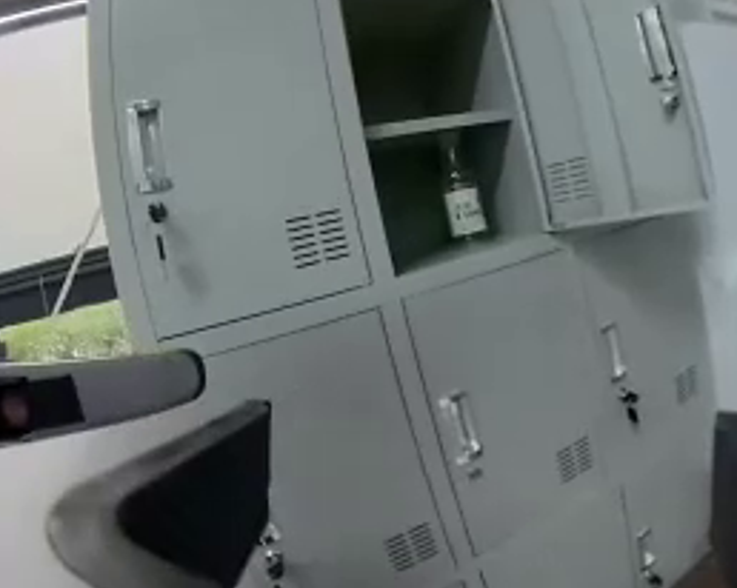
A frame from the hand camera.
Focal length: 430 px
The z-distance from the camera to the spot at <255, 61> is 49 centimetres.
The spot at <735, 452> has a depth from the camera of 6 centimetres.
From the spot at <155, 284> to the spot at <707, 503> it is 111 centimetres.
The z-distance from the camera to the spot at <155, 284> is 50 centimetres.
